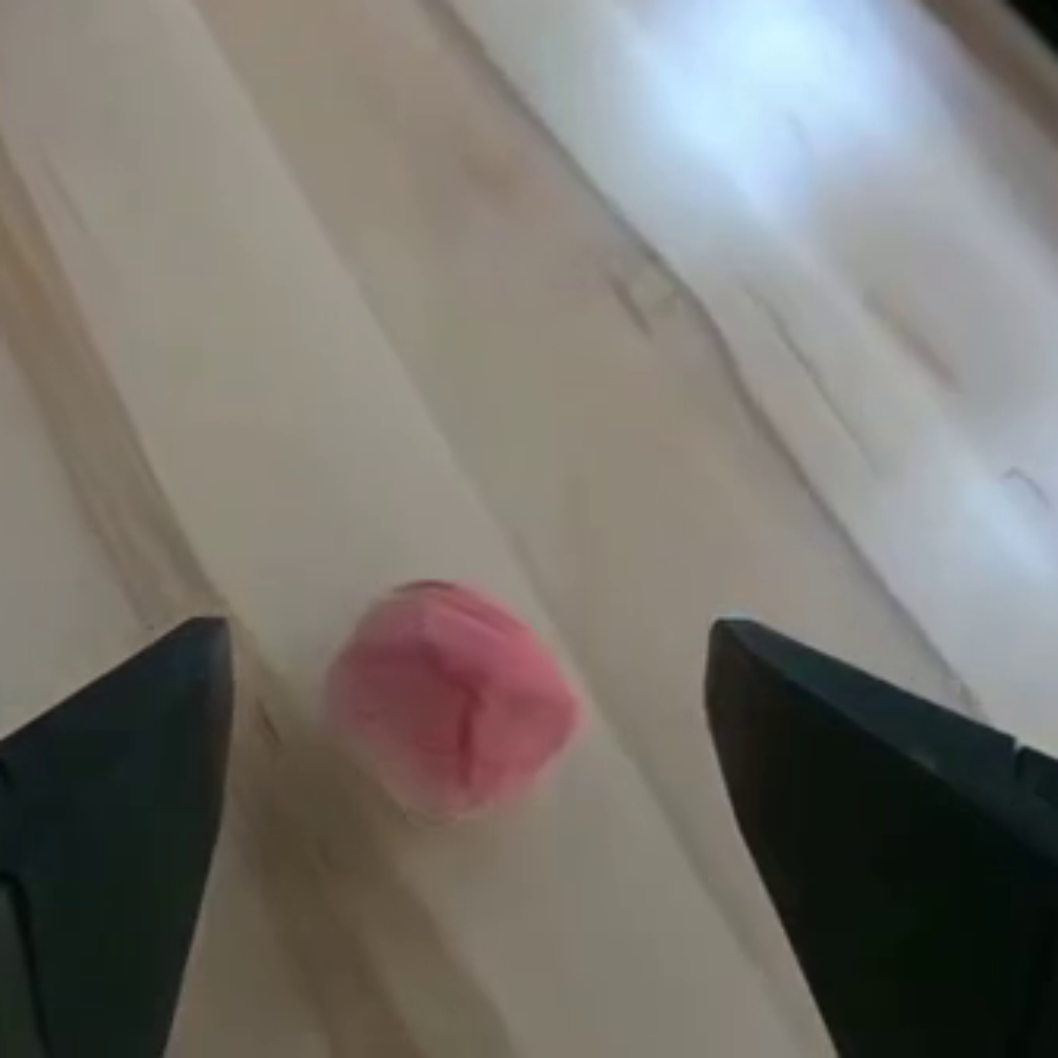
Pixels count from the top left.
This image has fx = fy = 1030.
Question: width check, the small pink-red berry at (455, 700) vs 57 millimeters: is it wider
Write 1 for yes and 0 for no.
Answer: 0

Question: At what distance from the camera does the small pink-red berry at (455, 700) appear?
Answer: 12.0 centimeters

